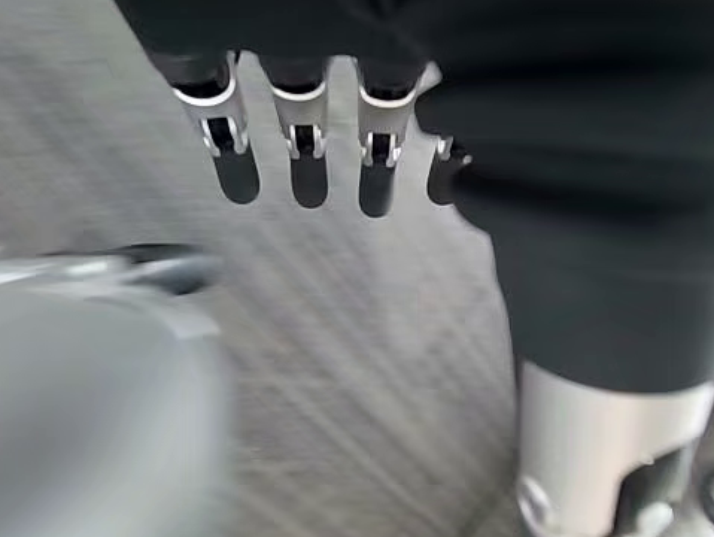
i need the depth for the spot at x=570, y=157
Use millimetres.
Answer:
The spot at x=570, y=157 sits about 48 mm away.
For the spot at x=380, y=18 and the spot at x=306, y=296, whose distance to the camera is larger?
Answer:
The spot at x=306, y=296 sits farther back.
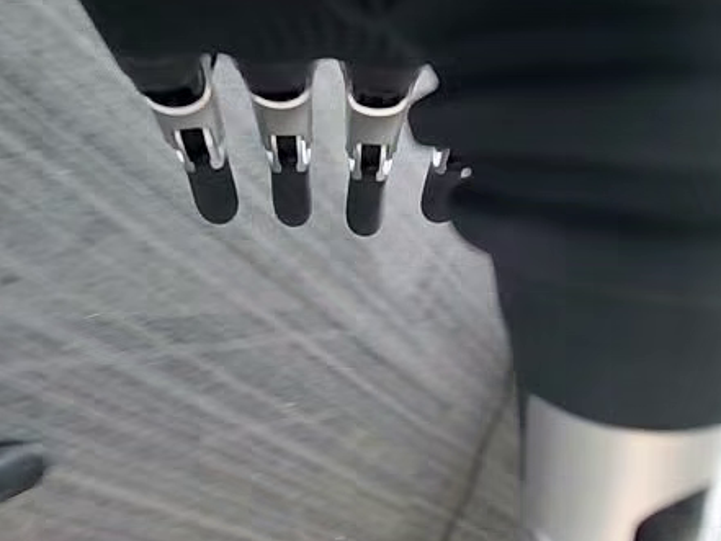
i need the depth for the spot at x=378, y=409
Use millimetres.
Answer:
The spot at x=378, y=409 sits about 919 mm away.
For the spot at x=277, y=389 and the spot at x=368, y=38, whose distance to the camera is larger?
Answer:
The spot at x=277, y=389 sits farther back.
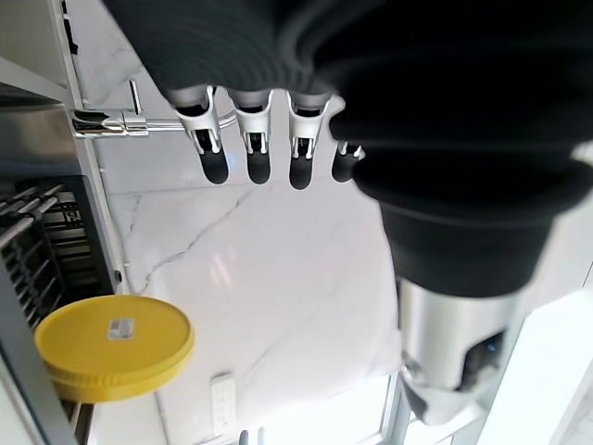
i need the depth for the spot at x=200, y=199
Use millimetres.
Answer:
The spot at x=200, y=199 sits about 666 mm away.
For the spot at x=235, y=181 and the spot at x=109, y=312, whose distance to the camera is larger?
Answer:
The spot at x=235, y=181 sits farther back.
